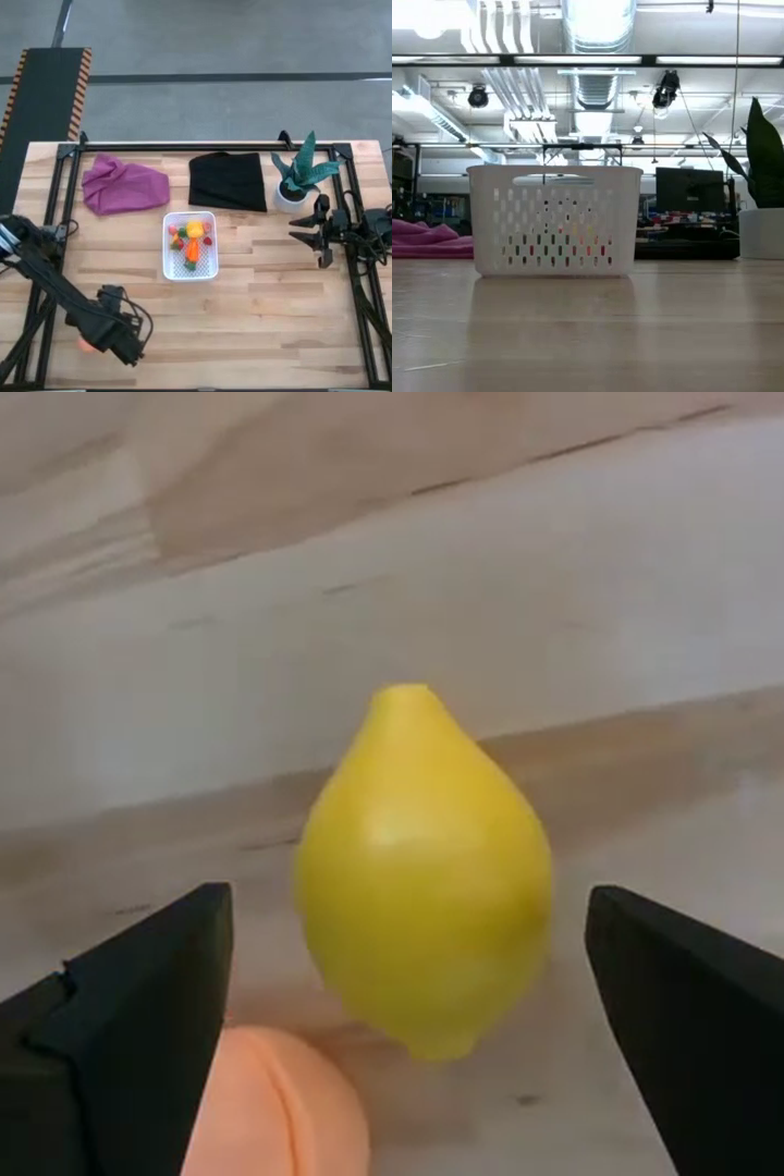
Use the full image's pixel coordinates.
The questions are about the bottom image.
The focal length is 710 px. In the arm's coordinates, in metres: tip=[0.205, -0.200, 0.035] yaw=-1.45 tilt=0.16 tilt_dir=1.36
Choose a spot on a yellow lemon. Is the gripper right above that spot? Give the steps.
Yellow lemon: pixel (423, 876)
Where the gripper would land: (414, 903)
Error right in the picture ≈ 0.002 m
Error up in the picture ≈ 0.005 m
Picture right, in the arm's axes = (cos(yaw), sin(yaw)) = (cos(-1.45), sin(-1.45)) = (0.121, -0.993)
Picture up, in the arm's axes = (-sin(yaw), cos(yaw)) = (0.993, 0.121)
Move = error right × picture right + error up × picture up = 0.002 × (0.121, -0.993) + 0.005 × (0.993, 0.121) = (0.005, -0.001) m
Goal = tip + move = (0.205, -0.200) + (0.005, -0.001) = (0.210, -0.201) m
Length of the move = √(0.005² + (-0.001)²) = 0.005 m
Lined up (within 0.02 m)? 0.005 < 0.02, so yes
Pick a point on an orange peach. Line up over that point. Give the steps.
Orange peach: pixel (279, 1105)
Where the gripper would land: (414, 903)
Error right in the picture ≈ -0.025 m
Error up in the picture ≈ -0.048 m
Picture right, in the arm's axes = (cos(yaw), sin(yaw)) = (cos(-1.45), sin(-1.45)) = (0.121, -0.993)
Picture up, in the arm's axes = (-sin(yaw), cos(yaw)) = (0.993, 0.121)
Move = error right × picture right + error up × picture up = -0.025 × (0.121, -0.993) + (-0.048) × (0.993, 0.121) = (-0.051, 0.019) m
Goal = tip + move = (0.205, -0.200) + (-0.051, 0.019) = (0.154, -0.181) m
Length of the move = √((-0.051)² + 0.019²) = 0.054 m
Lined up to begin with (within 0.02 m)? 0.054 ≥ 0.02, so no
